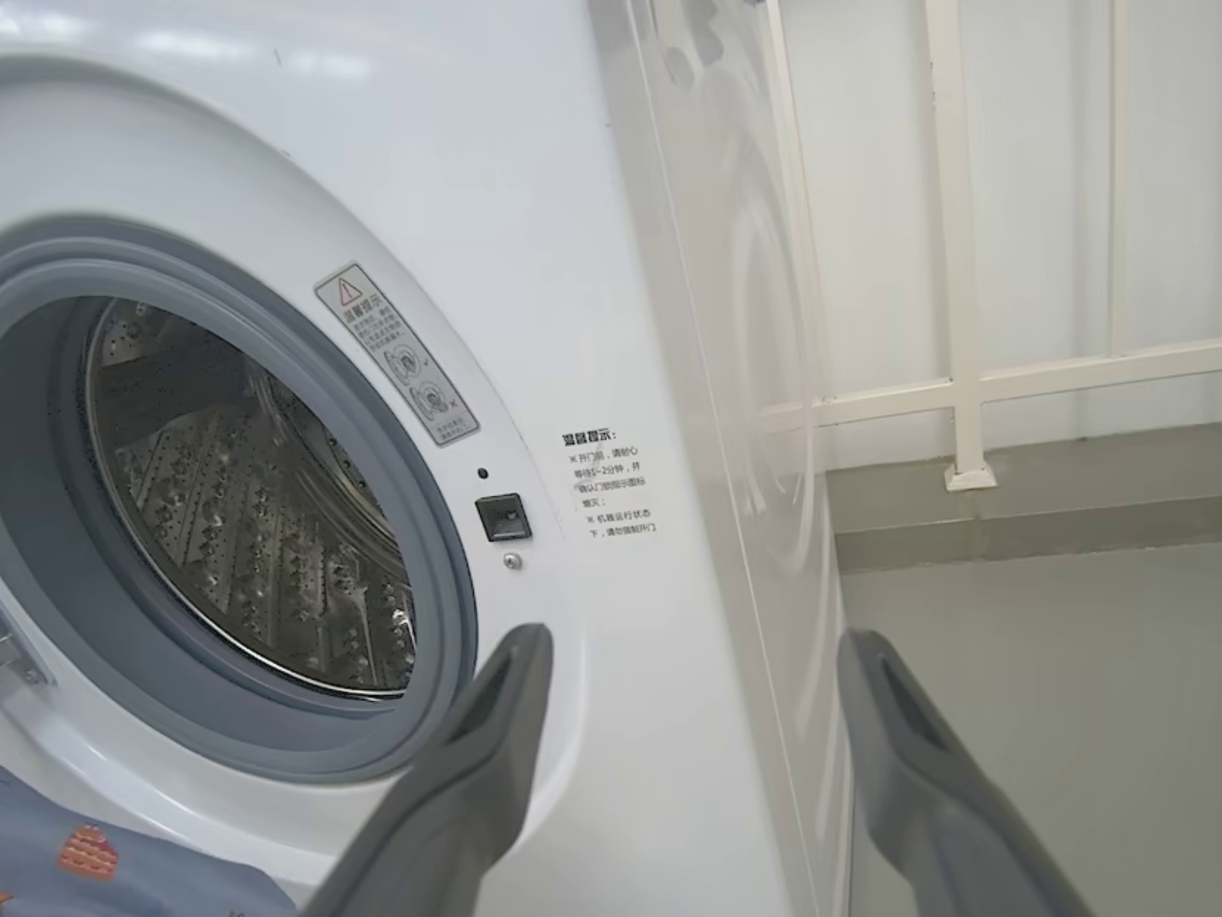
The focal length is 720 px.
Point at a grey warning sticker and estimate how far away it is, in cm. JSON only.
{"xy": [361, 306], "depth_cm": 29.1}
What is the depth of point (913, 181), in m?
0.886
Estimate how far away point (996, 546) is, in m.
0.976
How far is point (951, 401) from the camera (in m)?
0.981
